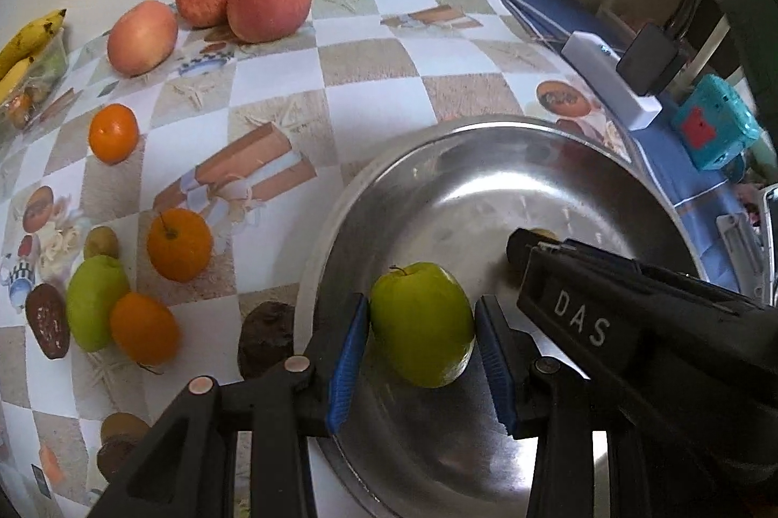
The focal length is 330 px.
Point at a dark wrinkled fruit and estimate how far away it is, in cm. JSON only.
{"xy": [267, 330], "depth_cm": 11.4}
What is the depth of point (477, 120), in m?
0.177
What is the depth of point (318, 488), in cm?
10.6
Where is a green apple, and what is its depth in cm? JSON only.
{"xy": [422, 323], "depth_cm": 10.5}
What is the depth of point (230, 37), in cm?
23.9
